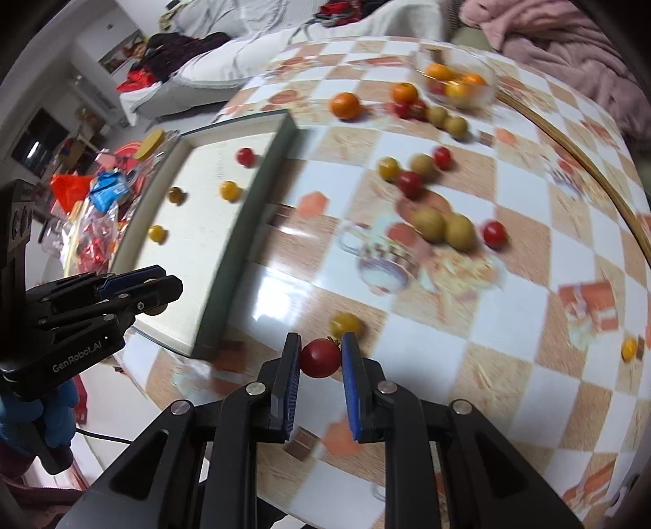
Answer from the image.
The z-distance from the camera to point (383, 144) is 236 millimetres.
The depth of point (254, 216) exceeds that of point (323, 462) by 85 millimetres.
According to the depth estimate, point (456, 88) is 193 millimetres from the camera.
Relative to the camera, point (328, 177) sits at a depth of 240 millimetres.
